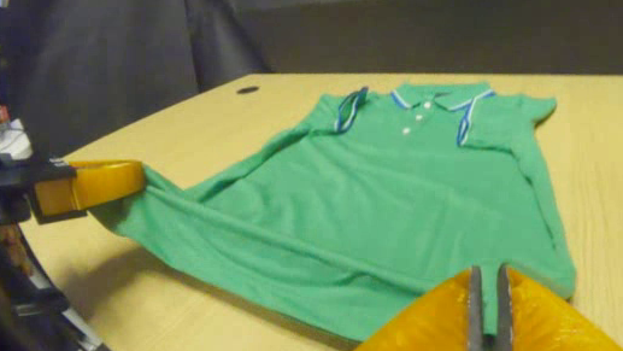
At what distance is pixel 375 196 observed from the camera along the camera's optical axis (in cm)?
38.7

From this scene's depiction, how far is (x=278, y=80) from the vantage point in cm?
93.7

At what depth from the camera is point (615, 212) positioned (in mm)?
251

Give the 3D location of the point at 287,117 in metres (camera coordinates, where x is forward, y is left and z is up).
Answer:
(0.666, 0.044, 0.108)

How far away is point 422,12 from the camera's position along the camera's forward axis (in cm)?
66.7

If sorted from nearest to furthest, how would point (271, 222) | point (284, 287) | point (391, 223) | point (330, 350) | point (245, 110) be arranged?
point (330, 350) → point (284, 287) → point (391, 223) → point (271, 222) → point (245, 110)

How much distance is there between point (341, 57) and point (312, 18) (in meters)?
0.12

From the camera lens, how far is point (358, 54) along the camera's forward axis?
32.34 inches

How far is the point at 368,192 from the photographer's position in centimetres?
39.5

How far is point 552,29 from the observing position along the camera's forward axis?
21.15 inches

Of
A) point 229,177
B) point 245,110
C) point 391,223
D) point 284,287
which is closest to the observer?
point 284,287

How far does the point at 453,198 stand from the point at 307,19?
672 millimetres

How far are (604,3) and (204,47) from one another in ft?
3.57

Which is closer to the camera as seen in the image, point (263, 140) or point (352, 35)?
point (263, 140)

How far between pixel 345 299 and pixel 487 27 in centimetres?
61.5

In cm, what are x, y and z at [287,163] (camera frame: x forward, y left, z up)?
(49.9, 3.1, 1.6)

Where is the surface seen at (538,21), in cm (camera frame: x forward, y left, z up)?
(54.3, -38.8, 31.3)

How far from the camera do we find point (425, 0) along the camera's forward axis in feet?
2.12

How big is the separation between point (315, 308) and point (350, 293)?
1.14 inches

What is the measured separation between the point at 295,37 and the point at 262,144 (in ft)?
1.47

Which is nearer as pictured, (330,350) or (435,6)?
(330,350)

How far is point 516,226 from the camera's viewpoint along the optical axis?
11.23 inches

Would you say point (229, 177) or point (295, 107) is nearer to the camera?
point (229, 177)
